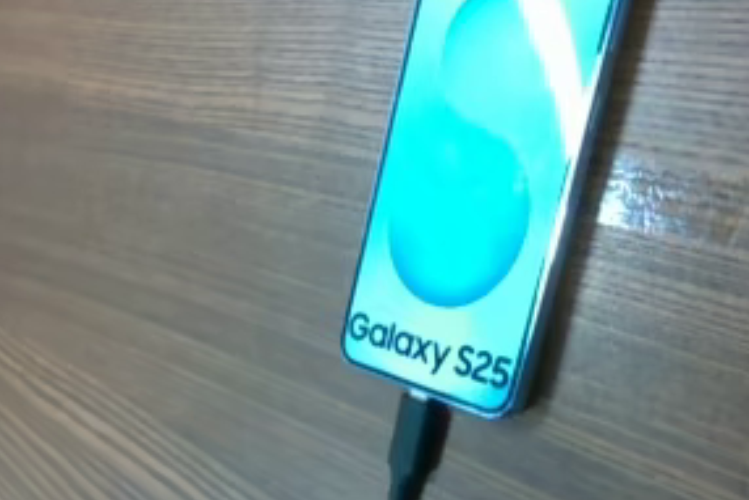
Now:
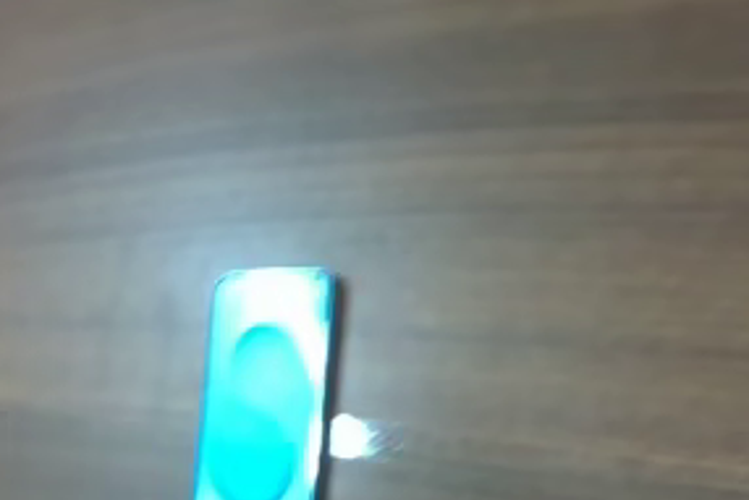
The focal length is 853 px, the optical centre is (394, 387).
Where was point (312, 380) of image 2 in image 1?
[580, 80]
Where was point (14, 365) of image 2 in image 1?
[157, 51]
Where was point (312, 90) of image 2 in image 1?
out of view
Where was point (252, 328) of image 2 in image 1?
out of view
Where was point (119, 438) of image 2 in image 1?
[271, 165]
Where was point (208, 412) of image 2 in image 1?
[398, 129]
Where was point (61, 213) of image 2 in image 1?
out of view
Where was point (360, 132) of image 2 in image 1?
out of view
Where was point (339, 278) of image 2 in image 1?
out of view
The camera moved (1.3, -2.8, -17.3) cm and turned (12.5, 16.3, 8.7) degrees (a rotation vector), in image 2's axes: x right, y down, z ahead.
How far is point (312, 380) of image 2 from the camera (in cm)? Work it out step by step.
Match in image 1: (580, 80)
Lens distortion: small
With the camera's turn undone = (580, 80) rotated by (-12.5, -16.3, -8.7) degrees = (300, 276)
Parallax in y = 276 - 380 = -104 px
Pixels from centre = 276 - 387 = -111 px
Depth = (focal length * move down - pixels from centre * move ahead) / parallax = (853 * (-2.8) - (-111) * (-17.3)) / (-104) = (-2388.4 - 1920.3) / (-104) = -4308.7 / (-104) = 41.4 cm
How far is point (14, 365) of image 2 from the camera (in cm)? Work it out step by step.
Match in image 1: (157, 51)
Lens distortion: small
With the camera's turn undone = (157, 51) rotated by (-12.5, -16.3, -8.7) degrees = (-152, 283)
Parallax in x = -152 - 14 = -166 px
Pixels from centre = -152 - 394 = -546 px
Depth = (focal length * move right - pixels from centre * move ahead) / parallax = (853 * 1.3 - (-546) * (-17.3)) / (-166) = (1108.9 - 9445.8) / (-166) = -8336.9 / (-166) = 50.2 cm
